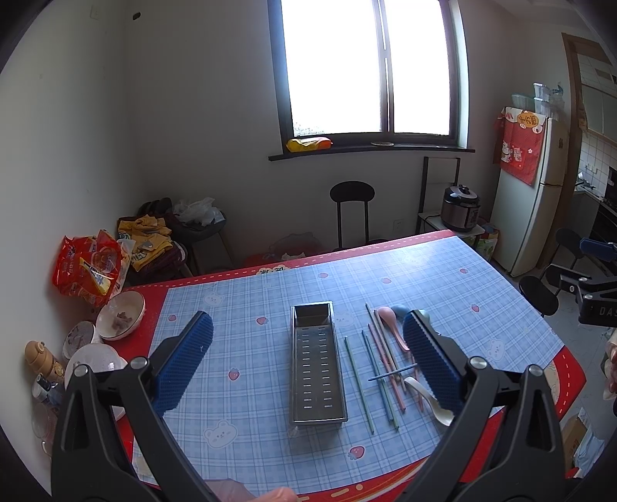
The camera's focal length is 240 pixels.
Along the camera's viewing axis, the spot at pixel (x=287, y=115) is 122 centimetres out.
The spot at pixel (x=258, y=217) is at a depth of 140 centimetres.
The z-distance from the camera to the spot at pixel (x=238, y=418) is 35 centimetres.
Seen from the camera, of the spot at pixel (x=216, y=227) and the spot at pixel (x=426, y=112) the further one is the spot at pixel (x=426, y=112).
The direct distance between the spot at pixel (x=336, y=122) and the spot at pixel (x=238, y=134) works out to 61 centimetres.
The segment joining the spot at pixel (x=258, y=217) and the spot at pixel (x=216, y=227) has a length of 32 centimetres.
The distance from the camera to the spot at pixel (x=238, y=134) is 114 centimetres.
